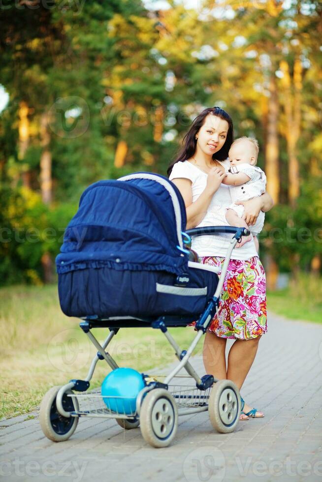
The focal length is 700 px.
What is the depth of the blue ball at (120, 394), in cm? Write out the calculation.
Endpoints: (122, 367), (122, 414)
Real size ≈ 27.3 cm
Size in the image = 414 − 367 = 47 px
Depth = focal length × real size / size in the image = 700 × 27.3 / 47 = 406.6 cm
